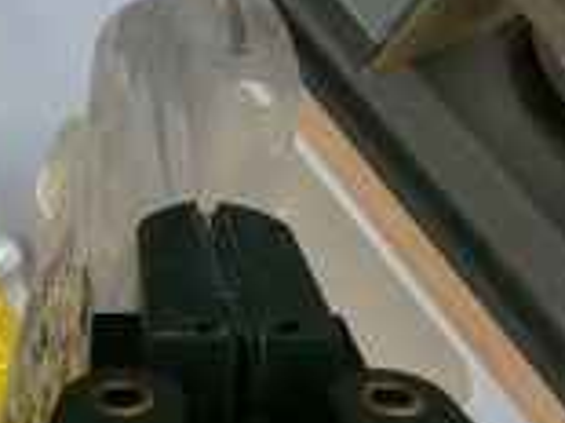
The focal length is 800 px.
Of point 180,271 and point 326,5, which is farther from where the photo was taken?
point 326,5

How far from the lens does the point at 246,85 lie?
0.128 meters

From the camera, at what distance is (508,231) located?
1702 mm

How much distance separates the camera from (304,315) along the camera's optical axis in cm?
8.4

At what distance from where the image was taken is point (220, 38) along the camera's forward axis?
0.442 ft

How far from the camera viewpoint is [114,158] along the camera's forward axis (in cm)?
15.9

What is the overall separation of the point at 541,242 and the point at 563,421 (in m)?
1.172

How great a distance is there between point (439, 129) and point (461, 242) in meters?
0.293

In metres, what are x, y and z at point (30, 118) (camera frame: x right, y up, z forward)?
(-0.165, 0.061, 0.500)

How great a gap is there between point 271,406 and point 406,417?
0.014m

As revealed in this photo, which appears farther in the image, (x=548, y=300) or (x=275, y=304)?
(x=548, y=300)

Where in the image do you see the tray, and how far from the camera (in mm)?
(388,293), 454 mm

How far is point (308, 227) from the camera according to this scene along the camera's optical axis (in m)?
0.476

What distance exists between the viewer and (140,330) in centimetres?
8.6

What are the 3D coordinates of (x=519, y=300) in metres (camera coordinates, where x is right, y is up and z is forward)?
(0.435, -0.170, 1.602)

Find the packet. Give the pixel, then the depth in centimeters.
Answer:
(176, 129), 13.7 centimeters

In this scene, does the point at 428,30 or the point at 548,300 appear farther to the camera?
the point at 428,30

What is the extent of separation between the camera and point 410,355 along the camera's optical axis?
45.6 cm

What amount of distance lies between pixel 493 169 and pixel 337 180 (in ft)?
4.118
